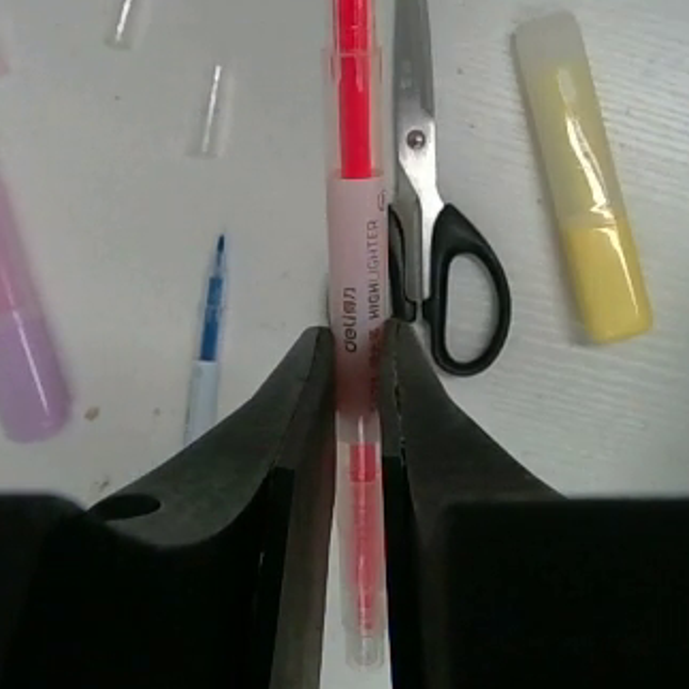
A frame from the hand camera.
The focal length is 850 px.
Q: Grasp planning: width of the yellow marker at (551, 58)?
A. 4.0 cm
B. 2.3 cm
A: B.
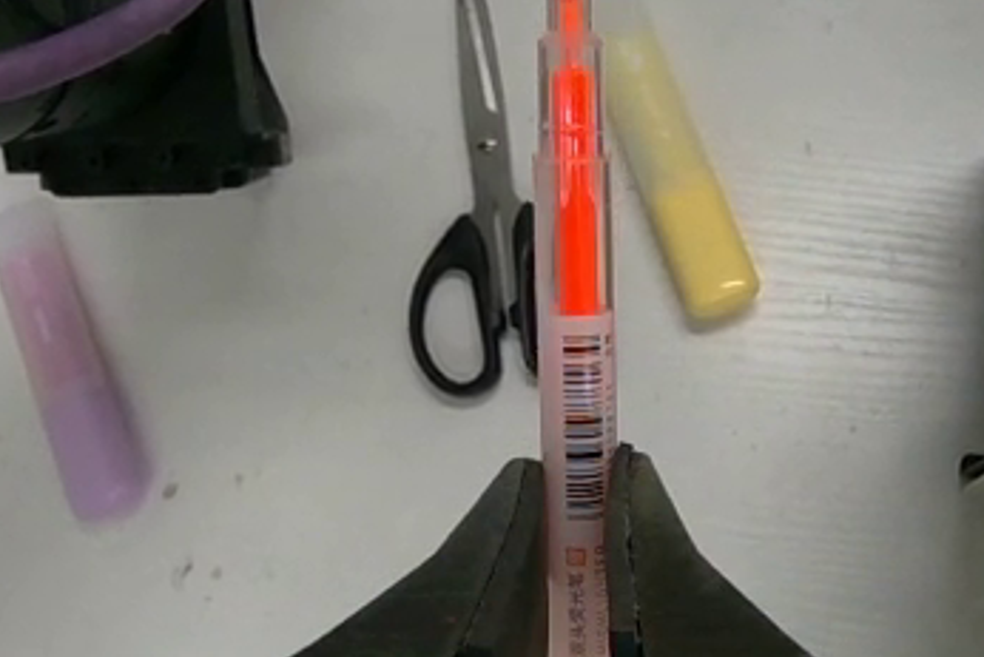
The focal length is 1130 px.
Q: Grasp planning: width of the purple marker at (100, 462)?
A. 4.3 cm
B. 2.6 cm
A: B.
